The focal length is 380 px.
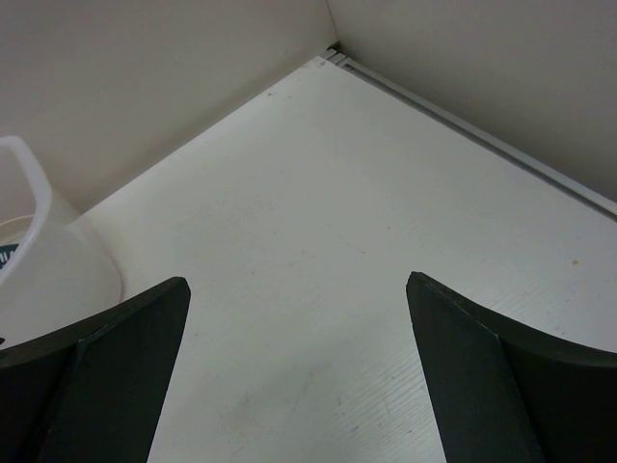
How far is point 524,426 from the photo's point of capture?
6.8cm

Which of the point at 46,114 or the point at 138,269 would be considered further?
the point at 46,114

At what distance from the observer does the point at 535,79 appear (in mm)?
369

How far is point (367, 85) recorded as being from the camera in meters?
0.56

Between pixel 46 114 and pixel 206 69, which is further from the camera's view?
pixel 206 69

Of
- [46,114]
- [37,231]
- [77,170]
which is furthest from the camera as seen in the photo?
[77,170]

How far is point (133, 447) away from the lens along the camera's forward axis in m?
0.10

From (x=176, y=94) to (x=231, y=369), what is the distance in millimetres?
463

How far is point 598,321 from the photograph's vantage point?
28.1cm

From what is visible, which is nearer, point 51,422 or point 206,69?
point 51,422

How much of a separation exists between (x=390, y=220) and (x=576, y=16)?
0.741 feet

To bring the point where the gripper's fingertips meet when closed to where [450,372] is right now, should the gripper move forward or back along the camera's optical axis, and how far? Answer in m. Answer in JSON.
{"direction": "back", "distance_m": 0.045}

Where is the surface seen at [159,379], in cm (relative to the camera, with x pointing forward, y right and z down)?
(12.0, -4.8, 4.6)

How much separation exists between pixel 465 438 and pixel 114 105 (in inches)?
25.33

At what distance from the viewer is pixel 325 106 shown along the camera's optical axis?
0.56 meters

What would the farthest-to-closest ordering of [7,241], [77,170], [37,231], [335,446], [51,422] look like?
[77,170]
[7,241]
[37,231]
[335,446]
[51,422]

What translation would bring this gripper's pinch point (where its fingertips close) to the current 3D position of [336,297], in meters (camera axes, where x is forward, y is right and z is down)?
(0.216, 0.031, 0.041)

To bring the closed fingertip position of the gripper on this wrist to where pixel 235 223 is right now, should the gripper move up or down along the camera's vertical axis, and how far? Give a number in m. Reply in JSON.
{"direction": "up", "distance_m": 0.033}

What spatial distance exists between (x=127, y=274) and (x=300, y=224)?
0.23 m

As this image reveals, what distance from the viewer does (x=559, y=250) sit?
32.1 cm

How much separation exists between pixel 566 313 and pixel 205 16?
59.3 cm

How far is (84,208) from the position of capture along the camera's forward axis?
0.65 m

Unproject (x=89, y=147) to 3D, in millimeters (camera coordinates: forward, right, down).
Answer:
(597, -350, -138)

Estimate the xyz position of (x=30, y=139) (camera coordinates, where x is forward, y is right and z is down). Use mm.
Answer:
(551, -410, -139)

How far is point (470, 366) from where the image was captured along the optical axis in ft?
0.30

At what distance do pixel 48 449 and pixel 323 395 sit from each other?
0.27m

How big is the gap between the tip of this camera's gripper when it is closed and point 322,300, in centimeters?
22.5
